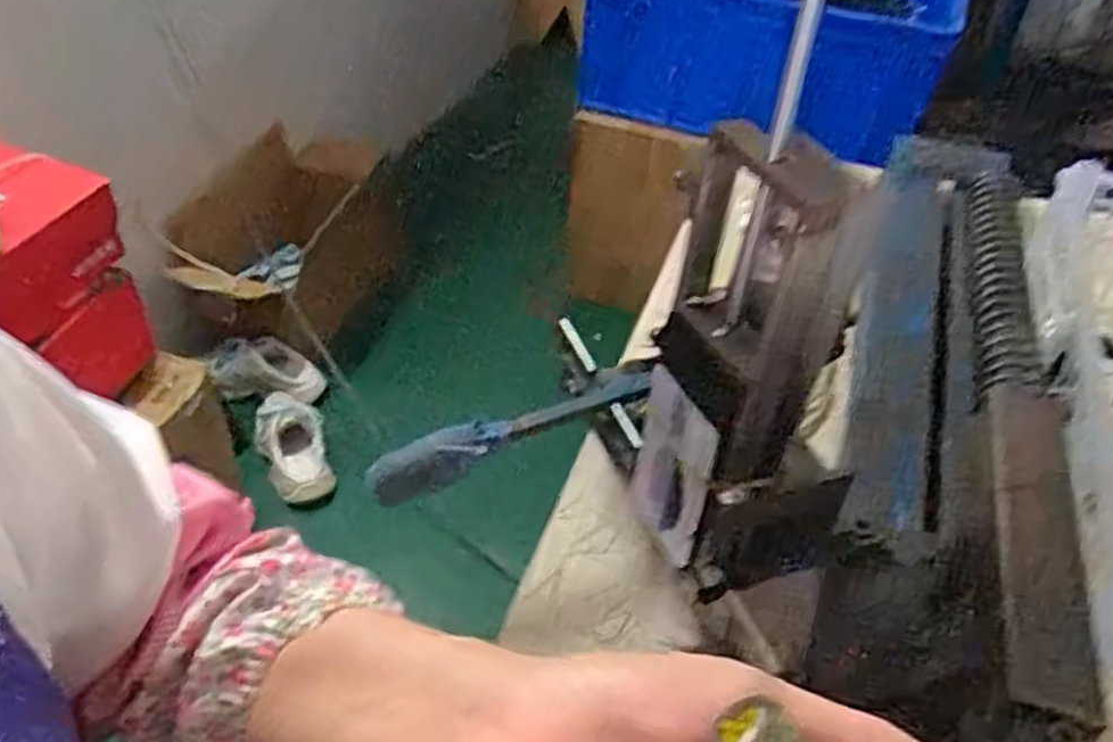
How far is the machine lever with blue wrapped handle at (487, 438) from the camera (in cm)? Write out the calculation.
Edge pixels: (372, 491), (648, 368)
Real span ≈ 16.7 cm
Apparent span = √((648 - 372)² + (491 - 368)²) = 302 px
Focal length ≈ 860 px
Distance from the camera = focal length · real span / apparent span = 860 · 16.7 / 302 = 47.6 cm
